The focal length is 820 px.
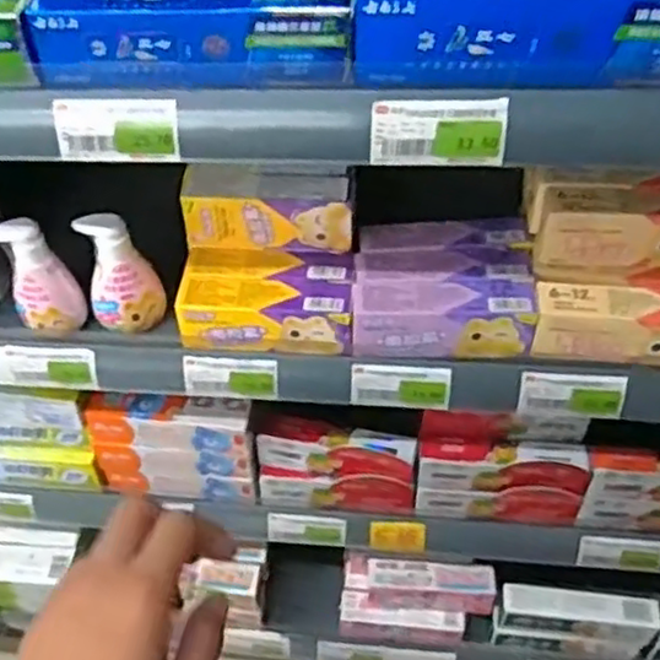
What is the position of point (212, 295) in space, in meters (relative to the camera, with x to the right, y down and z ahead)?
(-0.096, -0.029, 0.659)

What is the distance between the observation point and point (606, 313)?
0.640 metres

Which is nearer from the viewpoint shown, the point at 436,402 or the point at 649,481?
the point at 436,402

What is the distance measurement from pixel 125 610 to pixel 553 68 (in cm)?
37.5

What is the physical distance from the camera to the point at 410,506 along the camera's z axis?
83.5 cm

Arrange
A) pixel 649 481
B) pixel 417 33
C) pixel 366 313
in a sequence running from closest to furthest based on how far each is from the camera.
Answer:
1. pixel 417 33
2. pixel 366 313
3. pixel 649 481

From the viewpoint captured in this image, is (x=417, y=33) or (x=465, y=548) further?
(x=465, y=548)

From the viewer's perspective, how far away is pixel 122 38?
0.484m

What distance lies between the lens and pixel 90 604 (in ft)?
1.166

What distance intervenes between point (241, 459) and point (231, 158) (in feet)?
1.232

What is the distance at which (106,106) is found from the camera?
51.0cm

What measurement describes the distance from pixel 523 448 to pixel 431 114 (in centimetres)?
41.2

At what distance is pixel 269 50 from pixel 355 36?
5.2cm

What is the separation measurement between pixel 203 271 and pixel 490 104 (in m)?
0.287

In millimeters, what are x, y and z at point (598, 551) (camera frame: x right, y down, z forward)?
(271, 225, 859)

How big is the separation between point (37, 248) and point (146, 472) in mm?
292

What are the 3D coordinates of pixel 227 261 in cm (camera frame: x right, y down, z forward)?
(-8.7, -5.8, 68.6)

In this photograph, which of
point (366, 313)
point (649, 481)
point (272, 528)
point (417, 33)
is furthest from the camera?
point (272, 528)

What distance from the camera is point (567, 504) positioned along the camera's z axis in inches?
32.58

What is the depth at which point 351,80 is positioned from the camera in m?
0.493

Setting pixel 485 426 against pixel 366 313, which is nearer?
pixel 366 313

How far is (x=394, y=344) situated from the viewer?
0.667 meters

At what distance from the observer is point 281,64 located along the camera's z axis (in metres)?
0.489
